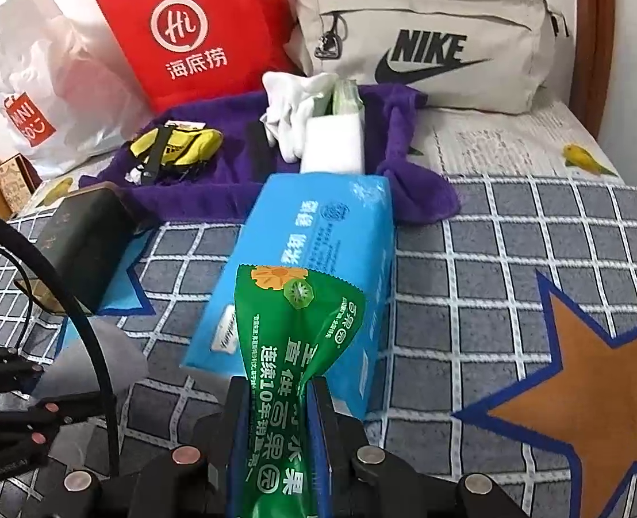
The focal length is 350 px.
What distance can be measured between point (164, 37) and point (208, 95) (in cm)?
11.2

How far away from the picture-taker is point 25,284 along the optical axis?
243 millimetres

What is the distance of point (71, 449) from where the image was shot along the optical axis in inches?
7.25

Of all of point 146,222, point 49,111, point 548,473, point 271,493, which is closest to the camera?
point 271,493

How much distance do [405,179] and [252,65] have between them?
0.290 meters

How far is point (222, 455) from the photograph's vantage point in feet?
0.240

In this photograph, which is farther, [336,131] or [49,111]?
[49,111]

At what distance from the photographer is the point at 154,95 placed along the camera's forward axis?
0.471 meters

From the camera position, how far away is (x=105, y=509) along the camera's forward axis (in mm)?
53

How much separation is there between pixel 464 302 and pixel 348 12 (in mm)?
357

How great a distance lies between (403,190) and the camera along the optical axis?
0.870 feet

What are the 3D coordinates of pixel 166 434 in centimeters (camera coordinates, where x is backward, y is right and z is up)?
(-18.9, -9.5, -11.0)

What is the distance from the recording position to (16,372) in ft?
0.505

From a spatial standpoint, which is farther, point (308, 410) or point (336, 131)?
point (336, 131)

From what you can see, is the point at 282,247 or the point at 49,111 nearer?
the point at 282,247

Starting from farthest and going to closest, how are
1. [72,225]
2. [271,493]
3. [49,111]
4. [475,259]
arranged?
[49,111] > [72,225] > [475,259] > [271,493]

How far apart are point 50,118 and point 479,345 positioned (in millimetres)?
598

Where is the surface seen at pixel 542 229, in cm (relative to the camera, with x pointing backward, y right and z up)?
(-24.6, 18.2, 2.8)

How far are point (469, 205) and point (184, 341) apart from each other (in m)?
0.249

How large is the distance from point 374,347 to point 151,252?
22.8 centimetres

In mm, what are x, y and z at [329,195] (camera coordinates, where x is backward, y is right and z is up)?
(-222, 7, 40)

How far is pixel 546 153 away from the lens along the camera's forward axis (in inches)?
12.69

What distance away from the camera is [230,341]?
0.543 ft
